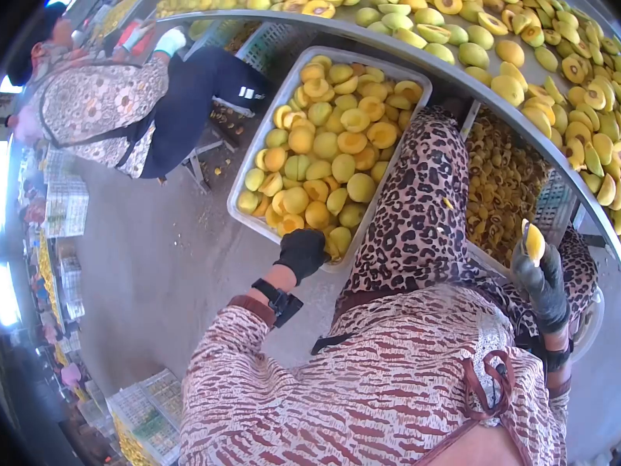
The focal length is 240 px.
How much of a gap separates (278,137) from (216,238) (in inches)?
22.22

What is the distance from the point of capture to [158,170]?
2.193 ft

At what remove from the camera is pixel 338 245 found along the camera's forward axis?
0.527 m

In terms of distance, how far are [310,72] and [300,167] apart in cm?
26.5

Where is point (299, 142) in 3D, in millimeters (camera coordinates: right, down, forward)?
(-27, -217, 544)

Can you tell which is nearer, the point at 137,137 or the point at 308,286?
the point at 137,137

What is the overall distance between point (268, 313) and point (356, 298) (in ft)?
0.486

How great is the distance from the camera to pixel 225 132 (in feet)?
3.036

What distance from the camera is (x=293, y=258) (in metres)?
0.439

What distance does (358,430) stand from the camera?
0.125 metres

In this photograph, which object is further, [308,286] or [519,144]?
[308,286]

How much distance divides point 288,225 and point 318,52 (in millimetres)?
483

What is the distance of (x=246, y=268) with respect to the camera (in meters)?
0.883

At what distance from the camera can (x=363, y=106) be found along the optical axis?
48.1 cm

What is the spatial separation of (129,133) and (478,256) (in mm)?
934

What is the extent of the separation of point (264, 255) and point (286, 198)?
36.2 centimetres

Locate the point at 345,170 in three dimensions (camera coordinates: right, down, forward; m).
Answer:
(0.075, -0.135, 0.500)

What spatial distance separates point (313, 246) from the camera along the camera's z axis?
1.460 ft

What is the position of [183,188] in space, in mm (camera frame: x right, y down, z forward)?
(-615, -216, 1020)

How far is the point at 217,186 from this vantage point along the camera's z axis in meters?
0.957
